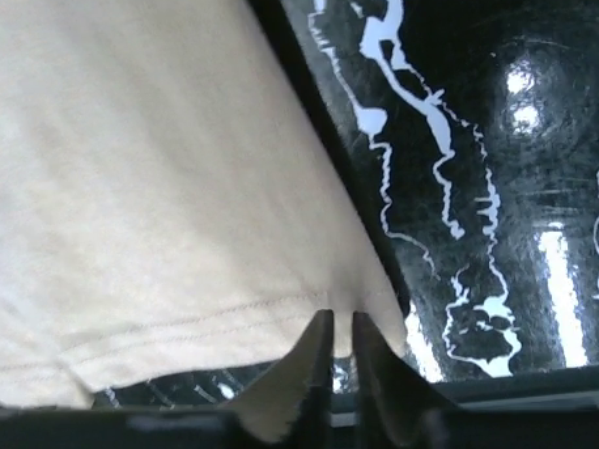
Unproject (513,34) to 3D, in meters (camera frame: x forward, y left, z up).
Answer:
(0.101, -0.043, 0.038)

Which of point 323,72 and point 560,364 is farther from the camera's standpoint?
point 560,364

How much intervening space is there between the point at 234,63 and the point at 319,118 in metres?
0.02

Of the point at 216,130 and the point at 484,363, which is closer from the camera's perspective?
the point at 216,130

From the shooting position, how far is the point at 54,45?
0.13m

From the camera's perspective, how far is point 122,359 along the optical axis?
187mm

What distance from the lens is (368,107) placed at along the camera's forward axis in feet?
0.39

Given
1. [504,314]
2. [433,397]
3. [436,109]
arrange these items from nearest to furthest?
[433,397], [436,109], [504,314]

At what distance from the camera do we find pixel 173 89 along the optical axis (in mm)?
124

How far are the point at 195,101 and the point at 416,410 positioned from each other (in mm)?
86

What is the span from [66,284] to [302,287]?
0.08 metres

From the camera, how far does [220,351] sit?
17.6 cm

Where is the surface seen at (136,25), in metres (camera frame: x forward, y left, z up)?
(0.118, 0.035, 0.043)

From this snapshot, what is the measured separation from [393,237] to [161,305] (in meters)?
0.08

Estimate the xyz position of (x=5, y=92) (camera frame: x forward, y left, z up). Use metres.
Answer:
(0.136, 0.073, 0.033)

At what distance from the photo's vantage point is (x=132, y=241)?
155mm

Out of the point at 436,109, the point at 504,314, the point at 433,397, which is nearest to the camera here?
the point at 433,397

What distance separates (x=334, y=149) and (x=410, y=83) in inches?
0.98

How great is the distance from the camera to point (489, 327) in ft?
0.50

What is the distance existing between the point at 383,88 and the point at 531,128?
3.4 cm

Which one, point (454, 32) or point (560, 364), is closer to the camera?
point (454, 32)

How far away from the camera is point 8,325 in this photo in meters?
0.20

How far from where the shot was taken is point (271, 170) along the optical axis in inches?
5.20
